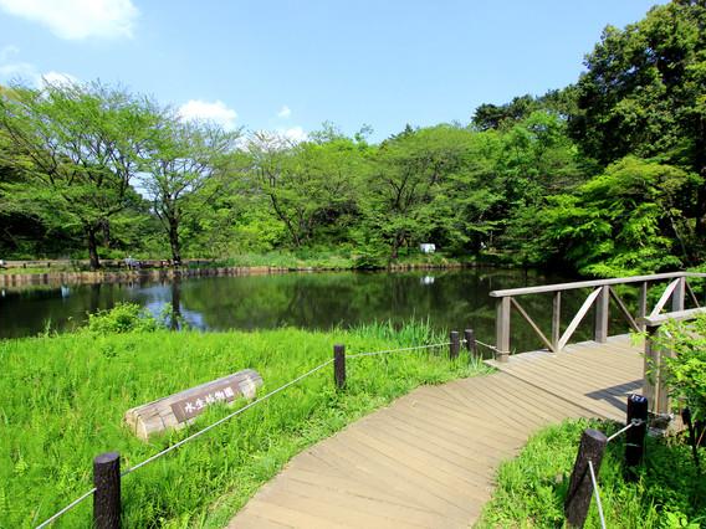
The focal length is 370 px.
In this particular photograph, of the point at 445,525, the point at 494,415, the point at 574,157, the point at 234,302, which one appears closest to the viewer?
the point at 445,525

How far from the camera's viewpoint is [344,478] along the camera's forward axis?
2.59m

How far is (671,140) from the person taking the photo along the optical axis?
44.0 ft

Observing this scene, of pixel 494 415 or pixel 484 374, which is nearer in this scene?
pixel 494 415

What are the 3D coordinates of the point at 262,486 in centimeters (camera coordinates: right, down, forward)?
(-61, 152, 256)

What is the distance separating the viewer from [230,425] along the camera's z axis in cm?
314

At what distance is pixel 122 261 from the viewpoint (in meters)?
21.0

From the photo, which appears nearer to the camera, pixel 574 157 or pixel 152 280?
pixel 152 280

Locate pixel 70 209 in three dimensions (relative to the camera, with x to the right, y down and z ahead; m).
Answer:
(-13.94, -2.74, 18.90)

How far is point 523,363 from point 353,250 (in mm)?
23171

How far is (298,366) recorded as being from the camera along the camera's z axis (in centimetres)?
463

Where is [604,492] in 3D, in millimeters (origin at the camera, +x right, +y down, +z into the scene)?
(1515, 1369, 2159)

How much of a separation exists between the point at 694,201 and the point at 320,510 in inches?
751

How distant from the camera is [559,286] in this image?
4805 millimetres

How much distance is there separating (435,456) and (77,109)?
858 inches

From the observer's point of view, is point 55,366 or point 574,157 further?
point 574,157

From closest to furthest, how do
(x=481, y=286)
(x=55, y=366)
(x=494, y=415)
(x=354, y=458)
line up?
1. (x=354, y=458)
2. (x=494, y=415)
3. (x=55, y=366)
4. (x=481, y=286)

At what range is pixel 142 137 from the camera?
62.8ft

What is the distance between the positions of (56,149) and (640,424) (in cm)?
2396

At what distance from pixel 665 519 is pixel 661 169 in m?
14.0

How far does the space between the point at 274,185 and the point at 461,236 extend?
46.5ft

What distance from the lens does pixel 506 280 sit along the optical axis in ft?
62.3

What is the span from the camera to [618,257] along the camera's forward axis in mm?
14321
